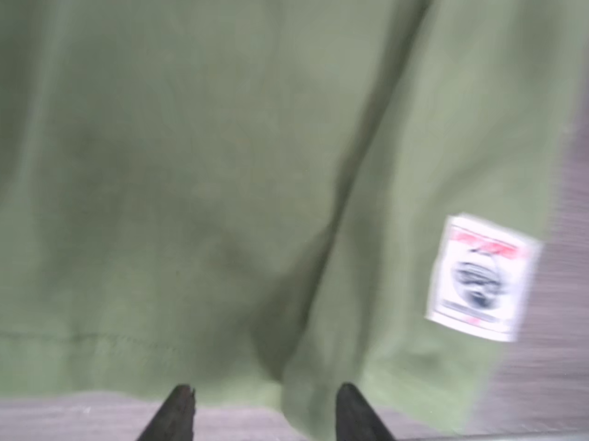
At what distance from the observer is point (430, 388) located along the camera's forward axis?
150 mm

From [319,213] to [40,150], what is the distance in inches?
4.24

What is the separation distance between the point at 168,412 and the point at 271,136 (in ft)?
0.310

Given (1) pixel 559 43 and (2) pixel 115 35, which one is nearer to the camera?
(2) pixel 115 35

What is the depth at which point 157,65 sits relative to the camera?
10.9 cm

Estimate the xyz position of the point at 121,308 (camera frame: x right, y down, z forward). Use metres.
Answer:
(-0.070, 0.033, 0.117)

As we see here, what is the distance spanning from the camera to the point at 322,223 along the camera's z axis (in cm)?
13.6

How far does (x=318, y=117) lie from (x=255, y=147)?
0.028 meters

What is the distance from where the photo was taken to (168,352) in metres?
0.124

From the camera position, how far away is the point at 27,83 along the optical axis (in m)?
0.097

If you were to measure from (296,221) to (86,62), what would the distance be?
0.095m

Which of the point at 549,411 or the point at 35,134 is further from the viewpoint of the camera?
the point at 549,411

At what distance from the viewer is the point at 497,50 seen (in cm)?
14.9

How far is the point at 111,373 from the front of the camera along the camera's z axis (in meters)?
0.118

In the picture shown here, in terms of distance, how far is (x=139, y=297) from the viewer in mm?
118

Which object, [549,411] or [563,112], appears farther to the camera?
[549,411]

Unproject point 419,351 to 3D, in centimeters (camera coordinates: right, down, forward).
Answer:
(5.5, 5.6, 14.8)
